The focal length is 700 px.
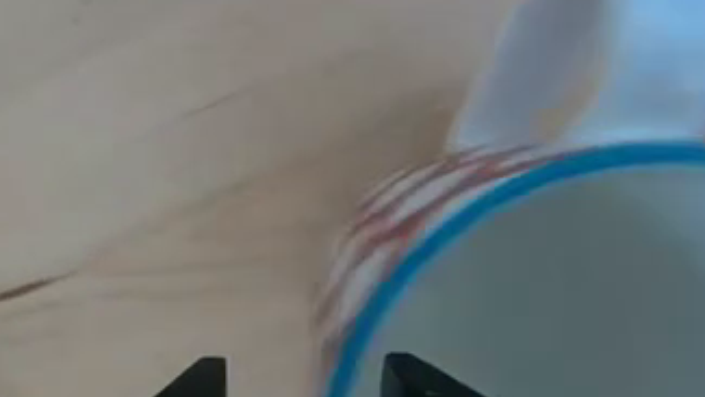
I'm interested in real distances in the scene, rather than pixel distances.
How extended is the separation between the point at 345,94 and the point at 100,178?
0.228 ft

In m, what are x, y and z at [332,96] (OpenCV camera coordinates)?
(-0.006, -0.027, 0.191)

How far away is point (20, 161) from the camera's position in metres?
0.179

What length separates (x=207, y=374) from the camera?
3.57 inches

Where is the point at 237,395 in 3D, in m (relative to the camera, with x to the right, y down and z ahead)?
(-0.033, 0.057, 0.198)

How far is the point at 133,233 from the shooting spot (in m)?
0.186

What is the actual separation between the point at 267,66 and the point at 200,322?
7.2 centimetres

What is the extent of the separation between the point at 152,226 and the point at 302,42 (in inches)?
2.48

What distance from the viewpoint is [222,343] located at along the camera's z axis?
19.5 centimetres

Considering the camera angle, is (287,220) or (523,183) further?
(287,220)

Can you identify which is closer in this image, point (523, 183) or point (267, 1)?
point (523, 183)

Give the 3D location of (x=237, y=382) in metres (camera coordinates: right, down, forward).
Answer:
(-0.033, 0.053, 0.197)

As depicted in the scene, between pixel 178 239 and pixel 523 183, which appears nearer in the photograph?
pixel 523 183

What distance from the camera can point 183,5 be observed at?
18.1cm

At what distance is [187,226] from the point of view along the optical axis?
18.9cm

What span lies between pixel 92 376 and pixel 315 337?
0.065 metres

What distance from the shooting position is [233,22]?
184 mm

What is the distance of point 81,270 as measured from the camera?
185mm

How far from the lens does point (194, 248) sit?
0.623 feet

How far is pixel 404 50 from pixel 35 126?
0.326ft

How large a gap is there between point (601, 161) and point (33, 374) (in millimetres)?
161
